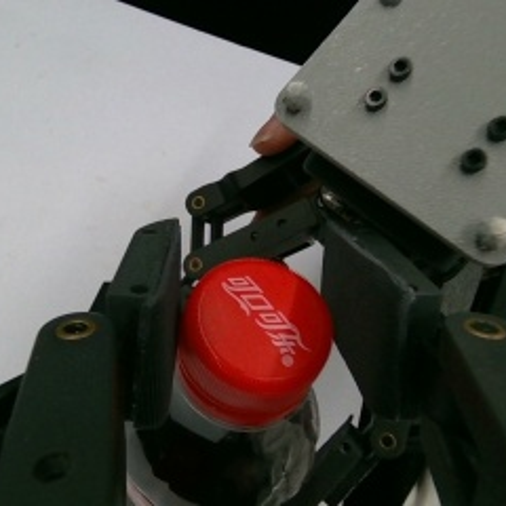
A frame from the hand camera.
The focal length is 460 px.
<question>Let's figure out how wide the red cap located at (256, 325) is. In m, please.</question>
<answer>Around 0.030 metres across.</answer>
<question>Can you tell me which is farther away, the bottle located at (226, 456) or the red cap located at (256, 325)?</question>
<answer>The bottle is further.</answer>
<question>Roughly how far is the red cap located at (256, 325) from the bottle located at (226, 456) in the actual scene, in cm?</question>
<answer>I get 4.3 centimetres.</answer>
